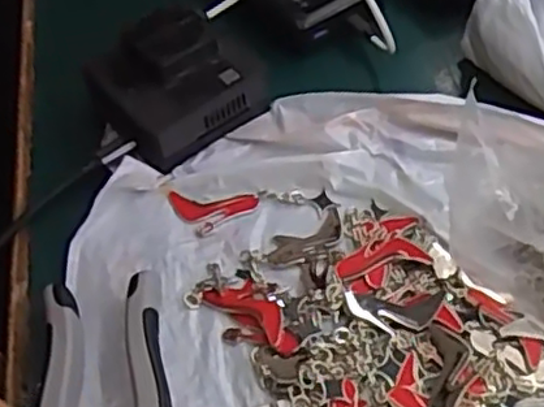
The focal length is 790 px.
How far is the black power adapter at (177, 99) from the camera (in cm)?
42.4
